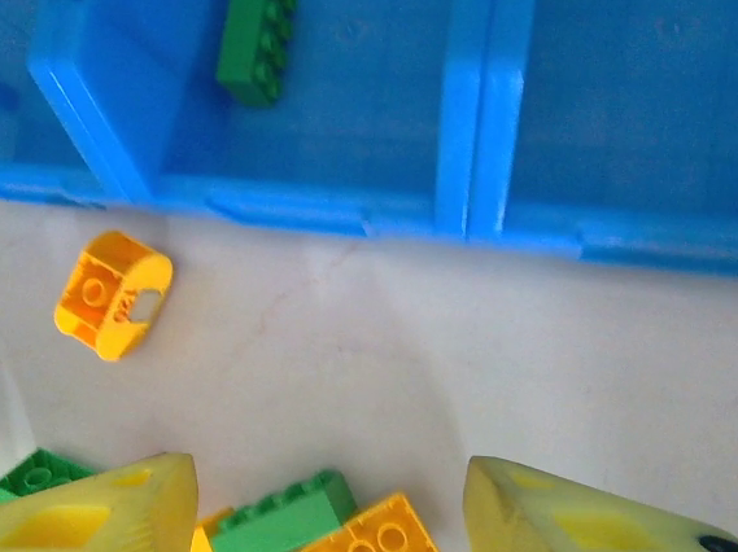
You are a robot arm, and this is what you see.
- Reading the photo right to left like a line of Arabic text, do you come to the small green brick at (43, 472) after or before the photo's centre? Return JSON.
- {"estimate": "after"}
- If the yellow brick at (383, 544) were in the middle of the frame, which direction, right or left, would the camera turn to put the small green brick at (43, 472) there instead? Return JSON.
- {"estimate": "left"}
